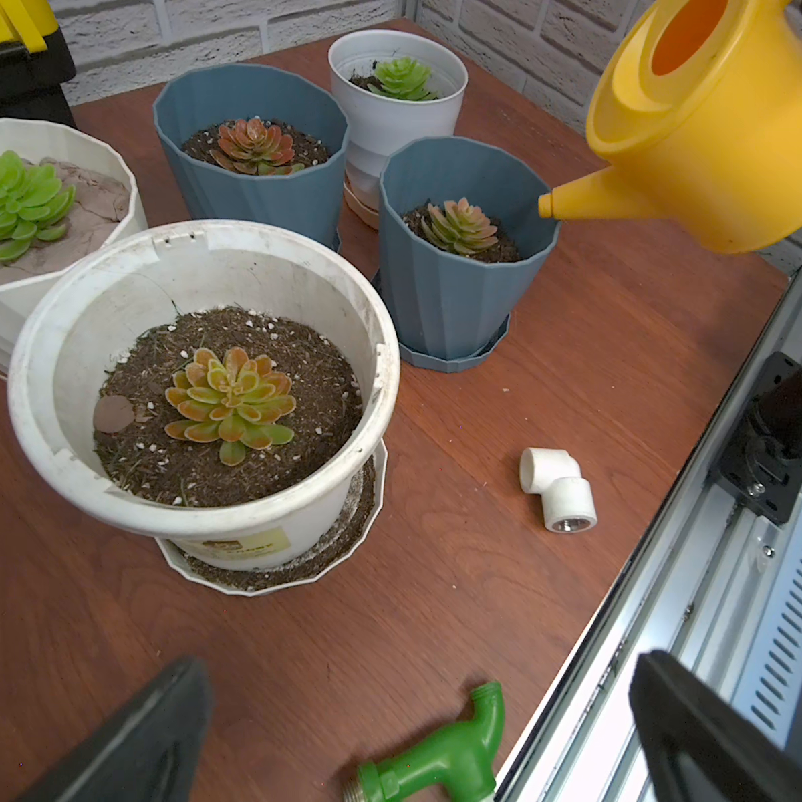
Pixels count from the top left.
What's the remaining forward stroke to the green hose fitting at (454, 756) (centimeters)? 8.1 centimeters.
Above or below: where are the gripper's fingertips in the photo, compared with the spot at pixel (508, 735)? Above.
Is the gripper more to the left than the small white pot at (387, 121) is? No.
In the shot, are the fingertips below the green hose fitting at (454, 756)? No.
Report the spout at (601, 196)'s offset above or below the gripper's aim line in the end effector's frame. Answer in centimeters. 7.5 centimeters up.
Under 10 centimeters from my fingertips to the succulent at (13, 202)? No.
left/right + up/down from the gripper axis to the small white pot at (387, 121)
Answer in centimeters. 3.3 centimeters to the left, 12.5 centimeters up.
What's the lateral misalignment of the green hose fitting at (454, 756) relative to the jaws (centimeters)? 1.7 centimeters to the right.
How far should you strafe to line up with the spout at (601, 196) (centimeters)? 11.1 centimeters to the right.
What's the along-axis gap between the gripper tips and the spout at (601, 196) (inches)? 9.7 inches.
